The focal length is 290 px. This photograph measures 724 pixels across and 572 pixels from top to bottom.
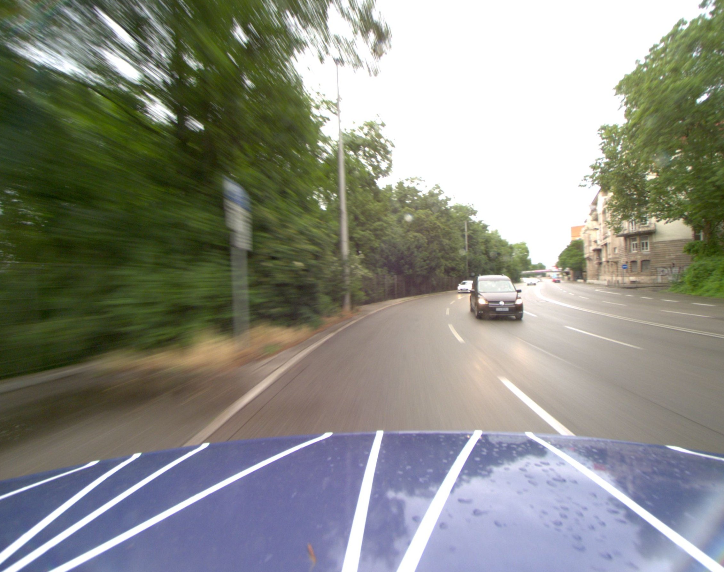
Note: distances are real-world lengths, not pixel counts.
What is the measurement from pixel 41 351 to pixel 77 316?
0.84m

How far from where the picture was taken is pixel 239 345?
6.12 meters

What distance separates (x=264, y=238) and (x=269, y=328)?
92.2 inches

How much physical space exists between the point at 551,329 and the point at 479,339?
3137 millimetres

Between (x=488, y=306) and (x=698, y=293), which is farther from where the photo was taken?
(x=698, y=293)

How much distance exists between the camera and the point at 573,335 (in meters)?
8.39

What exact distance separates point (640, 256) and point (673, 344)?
47.3m

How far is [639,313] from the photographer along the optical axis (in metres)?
12.6

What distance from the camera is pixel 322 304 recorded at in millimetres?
10559

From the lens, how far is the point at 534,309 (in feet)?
50.8

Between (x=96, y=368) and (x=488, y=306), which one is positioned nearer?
(x=96, y=368)

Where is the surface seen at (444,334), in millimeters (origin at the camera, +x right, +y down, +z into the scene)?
(2643, 1528, 9098)

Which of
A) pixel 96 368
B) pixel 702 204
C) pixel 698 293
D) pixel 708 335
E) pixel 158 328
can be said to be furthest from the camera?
pixel 698 293

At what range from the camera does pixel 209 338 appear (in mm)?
6532

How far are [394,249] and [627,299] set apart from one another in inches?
698

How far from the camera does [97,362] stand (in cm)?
690

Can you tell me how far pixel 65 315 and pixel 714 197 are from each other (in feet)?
107

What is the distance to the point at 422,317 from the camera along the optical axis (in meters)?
13.4

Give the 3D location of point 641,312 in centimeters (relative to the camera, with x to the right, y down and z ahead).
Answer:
(1339, 126, 1304)

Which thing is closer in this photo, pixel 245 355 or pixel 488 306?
pixel 245 355

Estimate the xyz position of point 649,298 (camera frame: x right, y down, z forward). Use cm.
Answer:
(2132, 95, 2019)

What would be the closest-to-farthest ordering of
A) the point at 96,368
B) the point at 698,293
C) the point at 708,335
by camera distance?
the point at 96,368, the point at 708,335, the point at 698,293

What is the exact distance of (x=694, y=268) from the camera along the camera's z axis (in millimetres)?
22901
